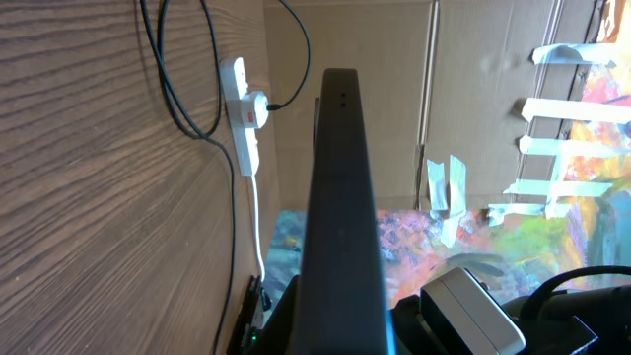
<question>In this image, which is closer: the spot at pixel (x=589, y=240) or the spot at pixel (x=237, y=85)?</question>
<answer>The spot at pixel (x=237, y=85)</answer>
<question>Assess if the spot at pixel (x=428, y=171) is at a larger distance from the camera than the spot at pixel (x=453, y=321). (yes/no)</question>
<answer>Yes</answer>
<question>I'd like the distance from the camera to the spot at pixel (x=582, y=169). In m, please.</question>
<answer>~1.024 metres</answer>
